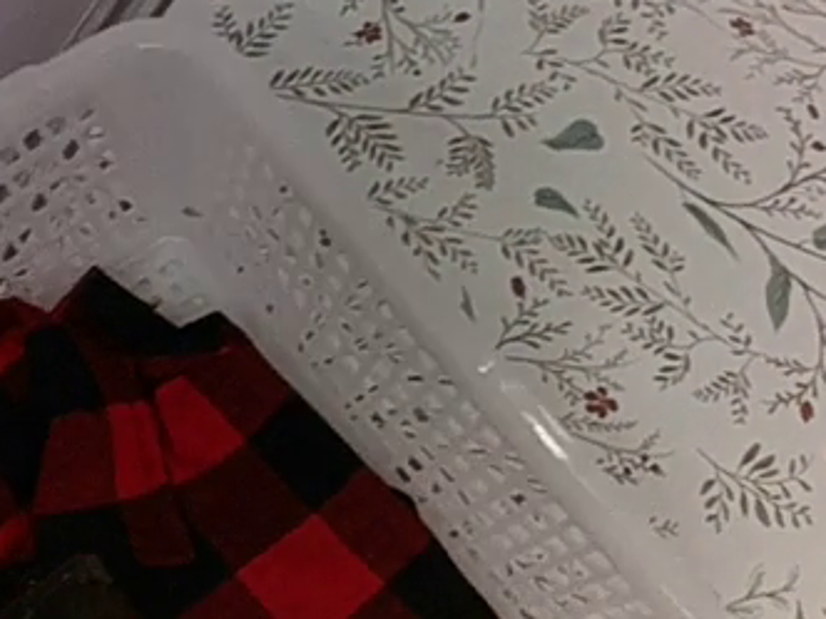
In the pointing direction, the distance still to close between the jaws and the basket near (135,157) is 22.3 cm.
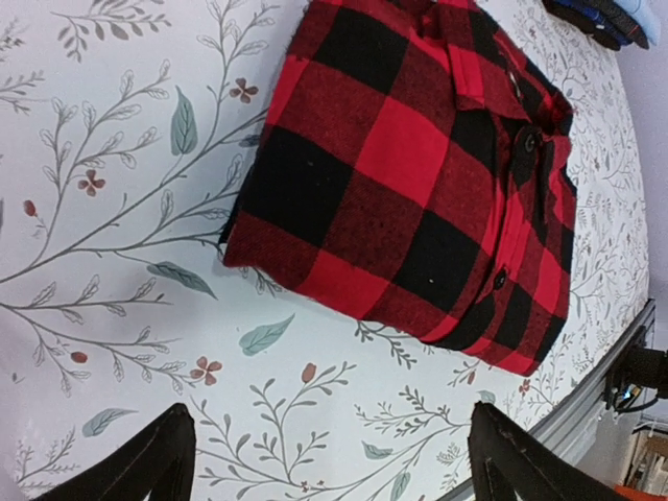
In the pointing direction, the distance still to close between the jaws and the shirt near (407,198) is 8.7 cm.
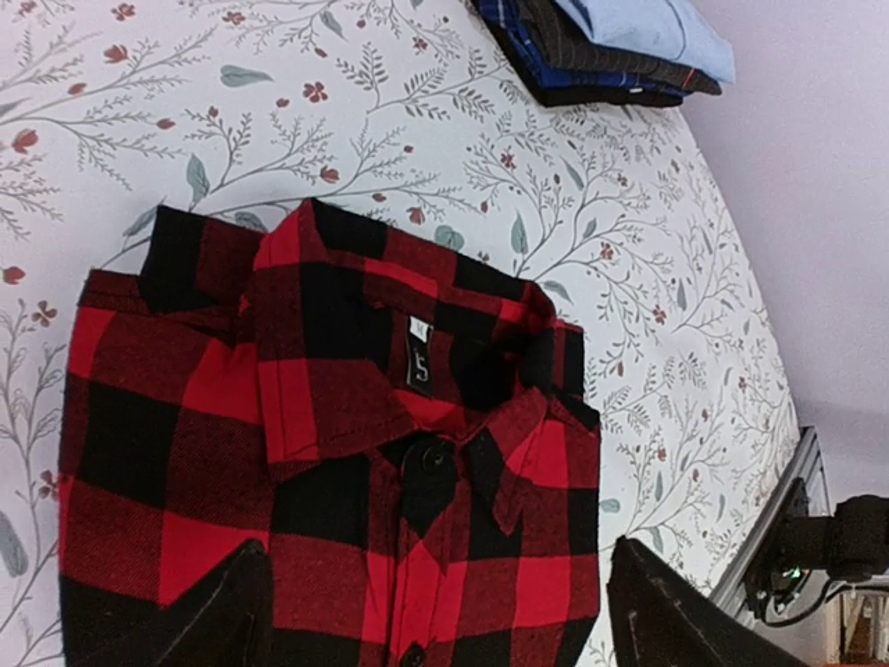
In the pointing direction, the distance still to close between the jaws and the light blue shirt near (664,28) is 32.1 cm.
